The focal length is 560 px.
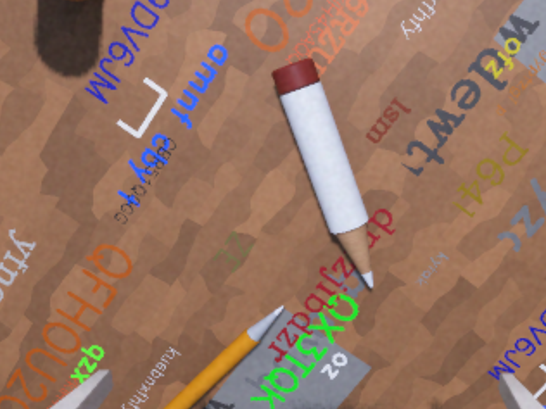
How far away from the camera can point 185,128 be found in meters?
0.27

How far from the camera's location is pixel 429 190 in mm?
256

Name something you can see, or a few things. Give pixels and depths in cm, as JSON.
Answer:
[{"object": "pen", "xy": [182, 402], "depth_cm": 28.9}, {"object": "marker", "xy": [325, 159], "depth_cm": 24.1}]

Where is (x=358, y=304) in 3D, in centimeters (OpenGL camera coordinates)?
(4.3, -5.0, -27.4)

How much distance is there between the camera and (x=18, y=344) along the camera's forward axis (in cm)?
30.3

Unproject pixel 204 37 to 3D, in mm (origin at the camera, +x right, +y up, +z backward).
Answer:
(-28, 72, -254)

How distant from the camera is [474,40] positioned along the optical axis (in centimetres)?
23.9

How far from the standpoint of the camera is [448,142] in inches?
9.85

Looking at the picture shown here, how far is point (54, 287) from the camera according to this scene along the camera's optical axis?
292mm

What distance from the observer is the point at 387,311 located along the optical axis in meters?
0.27

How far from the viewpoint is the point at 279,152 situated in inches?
10.30
